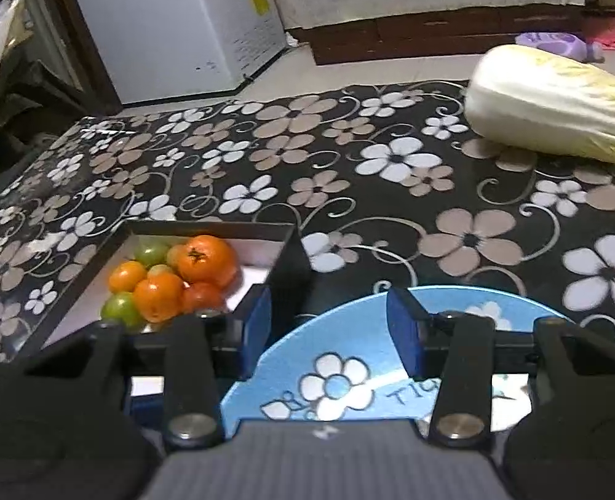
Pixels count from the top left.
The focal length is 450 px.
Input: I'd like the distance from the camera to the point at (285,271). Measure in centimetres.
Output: around 28.7 cm
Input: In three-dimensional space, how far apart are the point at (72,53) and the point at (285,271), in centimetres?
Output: around 240.4 cm
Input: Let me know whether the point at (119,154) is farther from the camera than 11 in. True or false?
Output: true
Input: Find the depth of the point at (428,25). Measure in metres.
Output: around 1.546 m
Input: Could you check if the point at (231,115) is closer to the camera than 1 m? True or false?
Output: true
